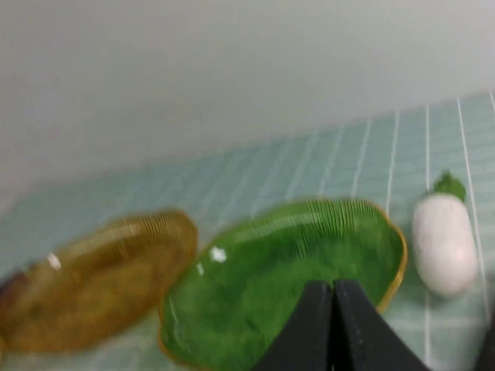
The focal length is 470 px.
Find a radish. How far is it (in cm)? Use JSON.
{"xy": [443, 245], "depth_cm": 41.1}
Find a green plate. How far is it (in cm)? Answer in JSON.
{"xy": [245, 289], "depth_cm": 52.3}
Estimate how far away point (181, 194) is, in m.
0.831
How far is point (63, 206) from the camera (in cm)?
97.0
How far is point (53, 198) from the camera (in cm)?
103.8
